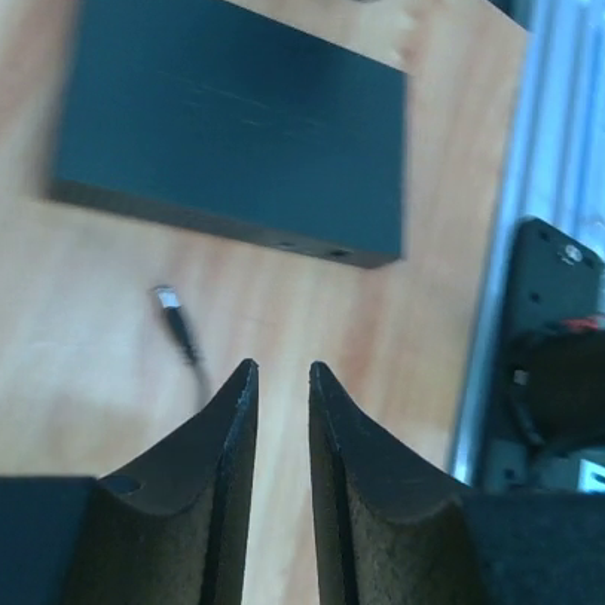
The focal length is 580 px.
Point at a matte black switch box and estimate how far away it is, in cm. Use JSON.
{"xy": [214, 119], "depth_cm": 23.9}
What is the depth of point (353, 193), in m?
0.265
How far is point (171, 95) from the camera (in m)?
0.232
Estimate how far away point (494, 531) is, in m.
0.033
